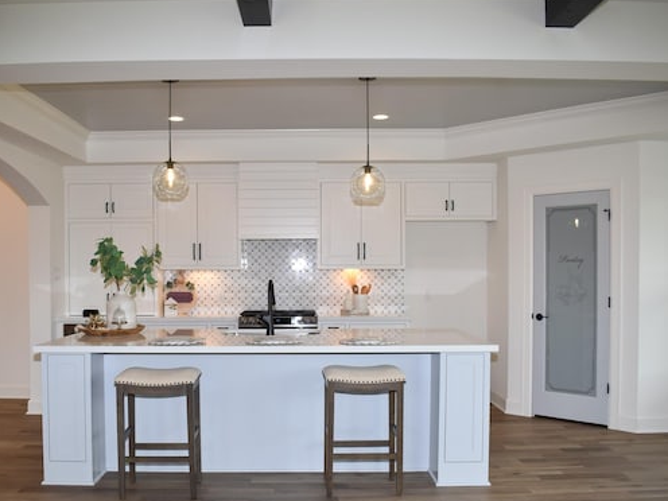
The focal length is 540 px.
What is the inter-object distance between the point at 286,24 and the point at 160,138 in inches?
119

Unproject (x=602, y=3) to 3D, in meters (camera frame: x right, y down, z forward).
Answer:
(1.31, -1.21, 2.72)

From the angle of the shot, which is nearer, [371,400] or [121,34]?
[121,34]

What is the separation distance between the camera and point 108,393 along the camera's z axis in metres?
3.64

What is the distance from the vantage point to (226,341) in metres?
3.53

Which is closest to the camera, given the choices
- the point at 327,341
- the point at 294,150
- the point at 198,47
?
the point at 198,47

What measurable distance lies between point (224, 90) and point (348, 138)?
5.45 ft

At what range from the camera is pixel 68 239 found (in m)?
5.49

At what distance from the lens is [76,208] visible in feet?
18.1

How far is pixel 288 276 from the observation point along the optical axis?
5925mm

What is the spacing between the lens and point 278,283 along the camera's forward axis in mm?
5913

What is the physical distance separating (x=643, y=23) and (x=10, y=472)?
188 inches

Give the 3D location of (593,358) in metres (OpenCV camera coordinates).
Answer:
(2.32, 0.98, 5.00)

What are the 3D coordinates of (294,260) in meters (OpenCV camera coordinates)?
(-0.45, 0.11, 5.94)

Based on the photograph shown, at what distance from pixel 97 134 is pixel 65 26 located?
2.77 m

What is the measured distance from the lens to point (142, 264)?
12.2ft

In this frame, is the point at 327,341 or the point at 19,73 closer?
the point at 19,73

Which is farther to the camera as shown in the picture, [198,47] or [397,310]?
[397,310]

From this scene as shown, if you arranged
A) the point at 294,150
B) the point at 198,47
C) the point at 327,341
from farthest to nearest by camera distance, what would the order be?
the point at 294,150, the point at 327,341, the point at 198,47

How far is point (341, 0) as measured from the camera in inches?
107

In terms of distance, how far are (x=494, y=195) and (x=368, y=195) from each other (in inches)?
82.8

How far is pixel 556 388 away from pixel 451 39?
3663 mm

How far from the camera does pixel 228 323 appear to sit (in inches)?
215
